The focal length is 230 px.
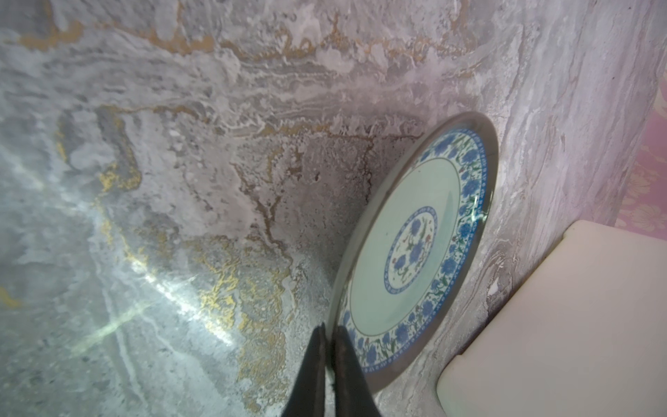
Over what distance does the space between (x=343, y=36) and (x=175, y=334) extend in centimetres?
14.0

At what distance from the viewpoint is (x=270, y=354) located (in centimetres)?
13.4

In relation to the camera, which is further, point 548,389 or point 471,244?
point 548,389

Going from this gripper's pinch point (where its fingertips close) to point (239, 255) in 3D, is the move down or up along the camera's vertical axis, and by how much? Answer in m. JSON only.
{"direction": "up", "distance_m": 0.029}

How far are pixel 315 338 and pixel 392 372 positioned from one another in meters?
0.096

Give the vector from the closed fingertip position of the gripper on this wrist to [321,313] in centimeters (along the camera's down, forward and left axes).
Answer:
(1.1, 4.8, 0.5)

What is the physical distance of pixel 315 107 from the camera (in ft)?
0.329

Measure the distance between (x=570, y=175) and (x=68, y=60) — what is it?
374 mm

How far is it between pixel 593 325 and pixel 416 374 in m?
0.169

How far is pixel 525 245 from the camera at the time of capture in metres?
0.252

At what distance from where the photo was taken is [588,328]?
0.718ft

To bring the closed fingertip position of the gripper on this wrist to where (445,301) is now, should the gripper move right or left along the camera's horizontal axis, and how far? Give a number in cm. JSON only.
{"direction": "right", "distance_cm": 8.7}

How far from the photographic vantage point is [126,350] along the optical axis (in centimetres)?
9.7

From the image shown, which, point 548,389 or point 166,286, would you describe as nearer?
point 166,286

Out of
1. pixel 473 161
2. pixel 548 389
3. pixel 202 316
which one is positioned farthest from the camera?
pixel 548 389

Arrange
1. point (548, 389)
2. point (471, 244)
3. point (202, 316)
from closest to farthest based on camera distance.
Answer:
1. point (202, 316)
2. point (471, 244)
3. point (548, 389)

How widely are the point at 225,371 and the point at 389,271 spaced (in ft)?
0.334

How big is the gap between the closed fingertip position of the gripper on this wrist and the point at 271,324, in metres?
0.047

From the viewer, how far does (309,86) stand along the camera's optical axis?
3.79 inches

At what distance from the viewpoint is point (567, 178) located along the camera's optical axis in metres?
0.248

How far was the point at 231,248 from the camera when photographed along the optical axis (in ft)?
0.339

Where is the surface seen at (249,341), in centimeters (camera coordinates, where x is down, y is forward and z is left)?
(6.8, 12.4, 4.3)

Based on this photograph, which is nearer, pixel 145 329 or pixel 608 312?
pixel 145 329

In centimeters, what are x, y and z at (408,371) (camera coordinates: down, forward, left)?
(14.5, 21.8, -7.2)

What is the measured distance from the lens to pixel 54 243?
7.6cm

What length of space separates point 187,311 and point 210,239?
0.111ft

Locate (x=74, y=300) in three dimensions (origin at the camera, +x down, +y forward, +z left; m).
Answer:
(0.032, 0.083, 0.091)
